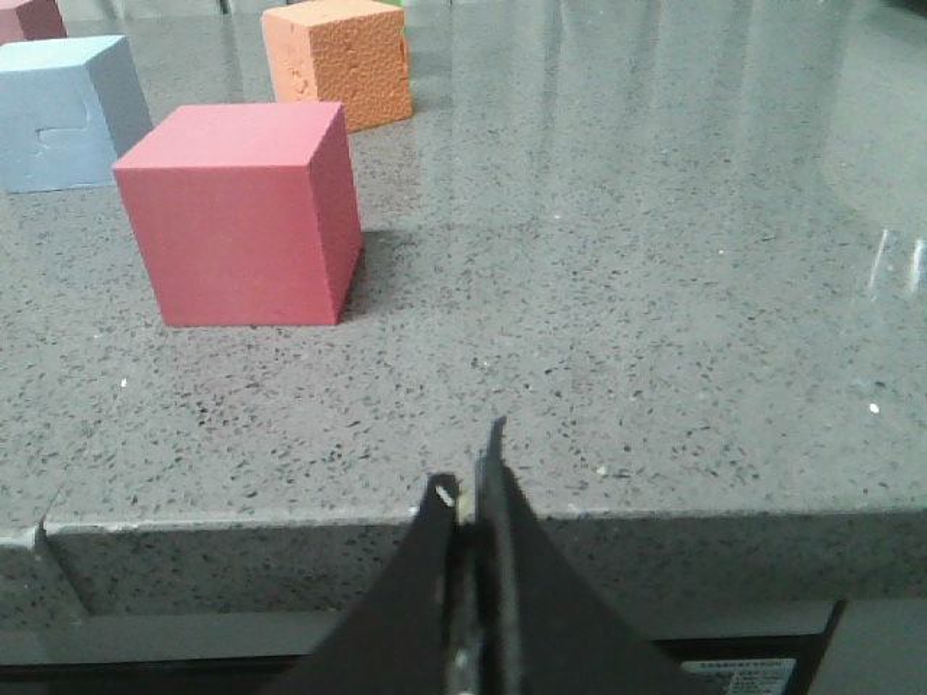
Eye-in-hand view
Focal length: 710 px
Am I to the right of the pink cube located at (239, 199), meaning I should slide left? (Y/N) Y.
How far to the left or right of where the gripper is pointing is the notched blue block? Left by 19.0cm.
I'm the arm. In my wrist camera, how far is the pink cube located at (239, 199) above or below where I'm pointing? Up by 3.0cm.
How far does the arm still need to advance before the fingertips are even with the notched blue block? About 26.2cm.
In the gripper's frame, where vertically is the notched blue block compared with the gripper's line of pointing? Up by 5.3cm.
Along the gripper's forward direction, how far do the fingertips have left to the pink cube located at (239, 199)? About 12.7cm.
